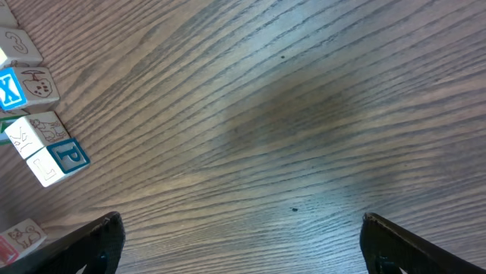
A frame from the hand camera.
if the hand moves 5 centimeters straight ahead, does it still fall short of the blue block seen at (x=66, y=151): Yes
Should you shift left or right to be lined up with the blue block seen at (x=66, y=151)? Left
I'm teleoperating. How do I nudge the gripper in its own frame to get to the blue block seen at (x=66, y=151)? 16.0 centimeters to the left; 3.4 centimeters down; 12.4 centimeters forward
